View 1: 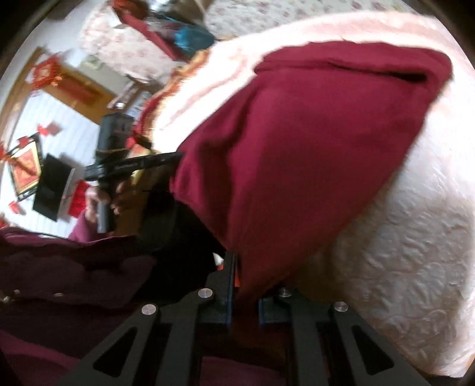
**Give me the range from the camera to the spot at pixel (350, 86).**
Approximately 149 mm.

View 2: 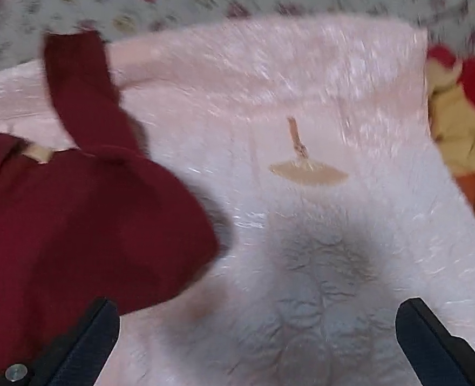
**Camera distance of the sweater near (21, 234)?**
Depth: 241 mm.

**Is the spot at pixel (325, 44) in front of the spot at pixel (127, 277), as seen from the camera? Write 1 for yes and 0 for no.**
0

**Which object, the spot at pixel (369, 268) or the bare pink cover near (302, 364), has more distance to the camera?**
The spot at pixel (369, 268) is more distant.

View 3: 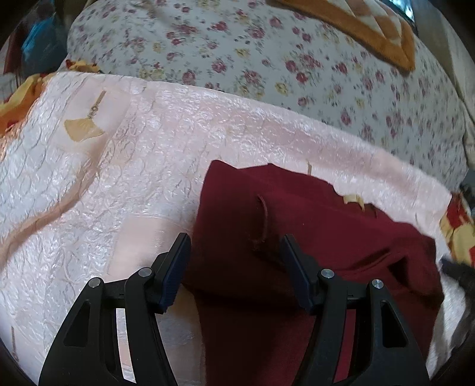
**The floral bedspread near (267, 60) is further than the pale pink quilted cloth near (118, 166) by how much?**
By about 57 mm.

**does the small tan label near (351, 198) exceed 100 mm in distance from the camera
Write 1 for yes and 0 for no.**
1

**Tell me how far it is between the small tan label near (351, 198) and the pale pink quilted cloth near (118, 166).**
Somewhere around 362 mm.

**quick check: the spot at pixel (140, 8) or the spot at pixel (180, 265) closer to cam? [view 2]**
That would be the spot at pixel (180, 265).

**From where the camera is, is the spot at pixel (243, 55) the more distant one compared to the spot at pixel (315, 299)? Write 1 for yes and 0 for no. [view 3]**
1

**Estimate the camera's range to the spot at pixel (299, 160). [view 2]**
Its depth is about 329 mm.

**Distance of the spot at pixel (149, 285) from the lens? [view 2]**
The spot at pixel (149, 285) sits about 229 mm away.

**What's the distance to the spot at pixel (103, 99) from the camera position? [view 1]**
Roughly 1256 mm.

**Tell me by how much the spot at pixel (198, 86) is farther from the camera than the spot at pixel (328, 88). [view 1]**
Estimated 326 mm.

